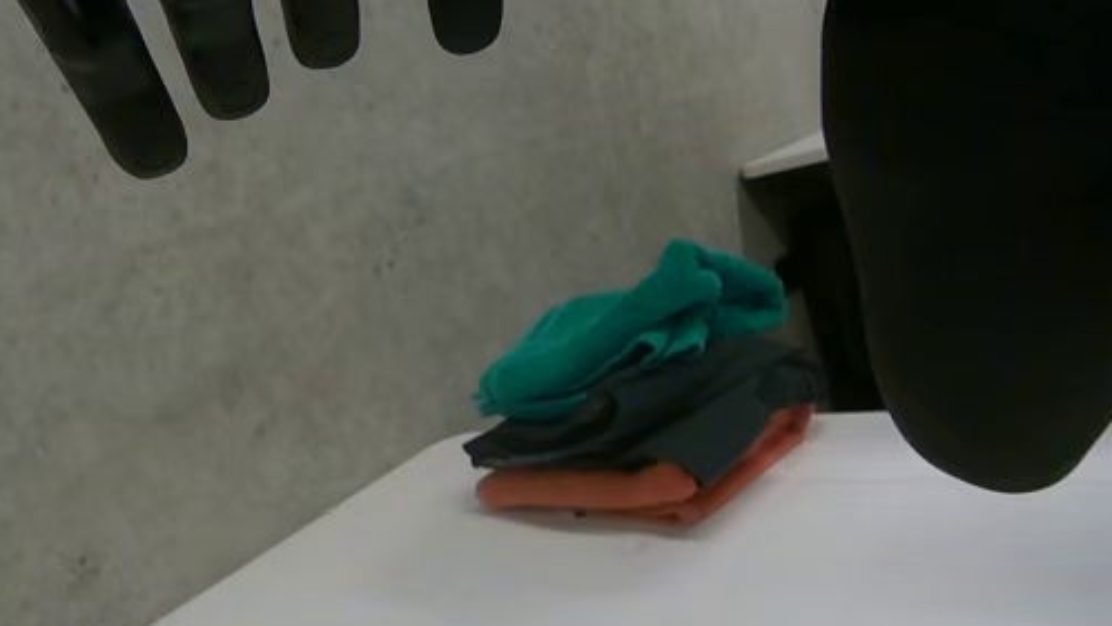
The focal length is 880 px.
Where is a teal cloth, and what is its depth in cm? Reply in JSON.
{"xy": [705, 295], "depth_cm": 61.1}
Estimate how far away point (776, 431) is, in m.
0.685
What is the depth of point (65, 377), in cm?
70.5
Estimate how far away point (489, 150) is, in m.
1.147
